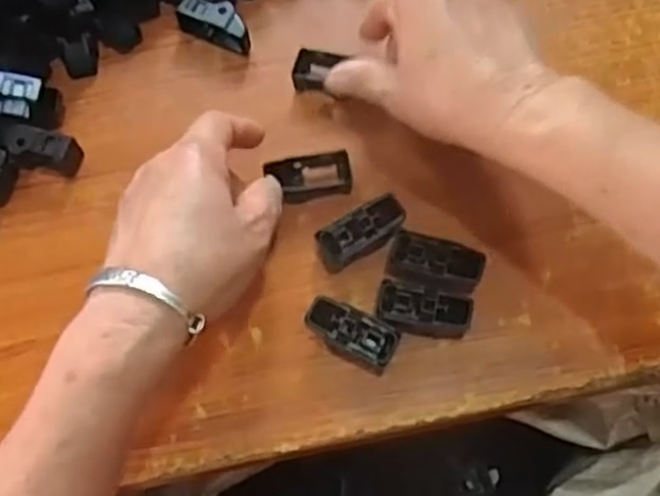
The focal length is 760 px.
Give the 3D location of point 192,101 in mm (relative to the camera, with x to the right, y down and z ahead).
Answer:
(-87, -92, 474)

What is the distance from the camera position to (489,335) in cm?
41.4

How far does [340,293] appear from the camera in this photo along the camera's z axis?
0.43 metres

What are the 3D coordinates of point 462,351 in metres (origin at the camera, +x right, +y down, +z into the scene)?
(0.071, 0.055, 0.411)

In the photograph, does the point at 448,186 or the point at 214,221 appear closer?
the point at 214,221

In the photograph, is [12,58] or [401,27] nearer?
[401,27]

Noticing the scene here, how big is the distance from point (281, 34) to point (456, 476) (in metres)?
0.33

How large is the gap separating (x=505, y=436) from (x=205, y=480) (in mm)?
229

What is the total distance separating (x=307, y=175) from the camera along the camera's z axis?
0.45 meters

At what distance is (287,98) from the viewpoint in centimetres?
47.2

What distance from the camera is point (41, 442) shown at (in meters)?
0.29

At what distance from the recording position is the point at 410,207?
0.44 m

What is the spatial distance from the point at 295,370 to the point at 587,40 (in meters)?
0.27

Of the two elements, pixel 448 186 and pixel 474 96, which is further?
pixel 448 186

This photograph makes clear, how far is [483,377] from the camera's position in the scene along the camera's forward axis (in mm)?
407

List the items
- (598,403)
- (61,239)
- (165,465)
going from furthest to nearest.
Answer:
1. (598,403)
2. (61,239)
3. (165,465)

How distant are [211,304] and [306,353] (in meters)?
0.10

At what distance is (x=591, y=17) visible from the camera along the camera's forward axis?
0.48m

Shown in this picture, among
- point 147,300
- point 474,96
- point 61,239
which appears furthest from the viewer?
point 61,239

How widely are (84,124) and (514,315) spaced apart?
28.4 centimetres

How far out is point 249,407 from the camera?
406mm

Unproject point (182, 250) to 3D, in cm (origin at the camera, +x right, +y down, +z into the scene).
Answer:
(-6.4, 0.1, 32.8)

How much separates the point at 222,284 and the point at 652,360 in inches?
9.22
